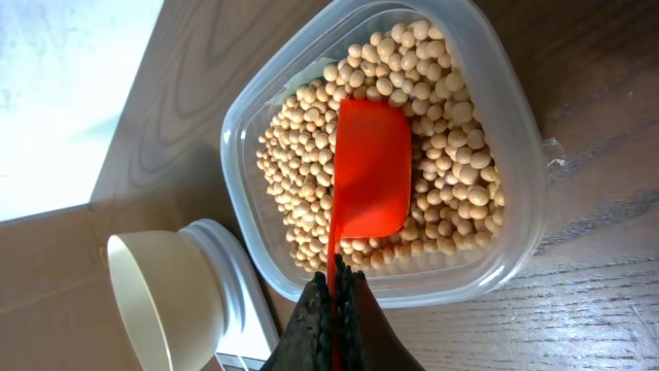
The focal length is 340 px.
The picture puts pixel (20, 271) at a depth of 861 mm.
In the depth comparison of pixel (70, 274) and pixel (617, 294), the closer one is pixel (617, 294).
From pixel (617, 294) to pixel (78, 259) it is 1170 mm.
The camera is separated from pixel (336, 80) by 155 mm.
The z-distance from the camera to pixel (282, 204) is 202 mm.
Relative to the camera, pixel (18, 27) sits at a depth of 340 mm.
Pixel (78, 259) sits 947 mm from the camera.
